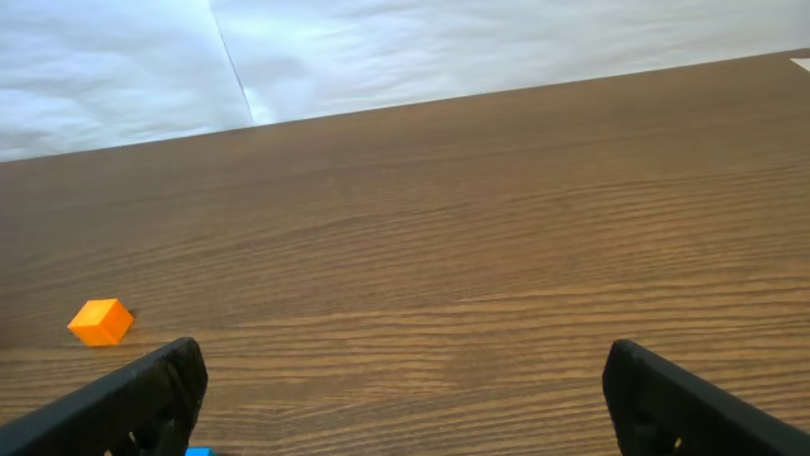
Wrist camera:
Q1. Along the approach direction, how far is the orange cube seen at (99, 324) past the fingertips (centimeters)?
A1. Approx. 16.6 centimeters.

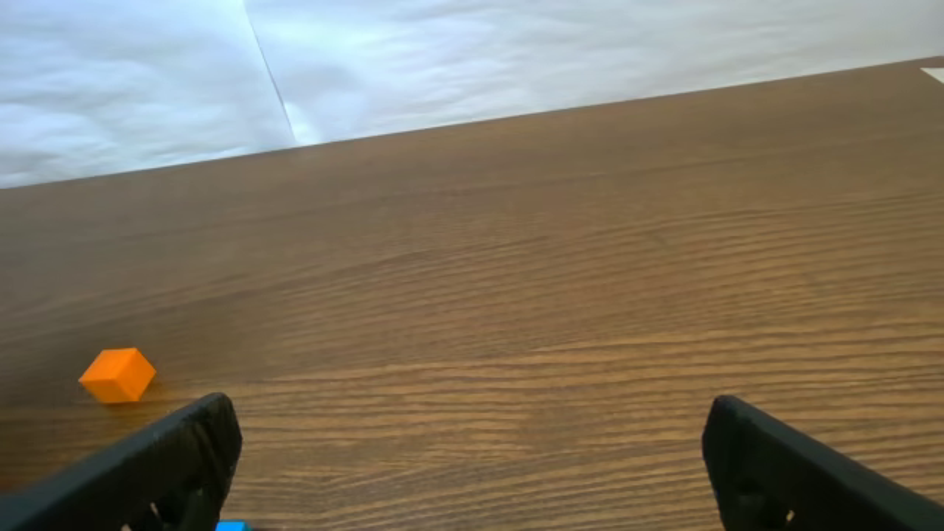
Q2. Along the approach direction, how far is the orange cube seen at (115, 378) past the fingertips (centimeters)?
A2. Approx. 16.6 centimeters.

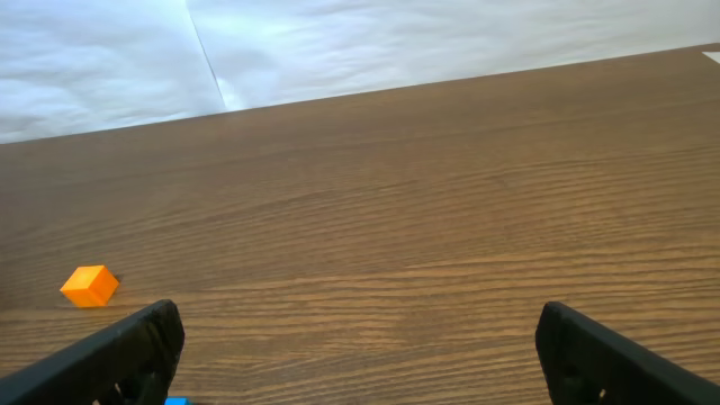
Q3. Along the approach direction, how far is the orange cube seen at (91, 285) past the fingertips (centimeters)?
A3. Approx. 16.9 centimeters.

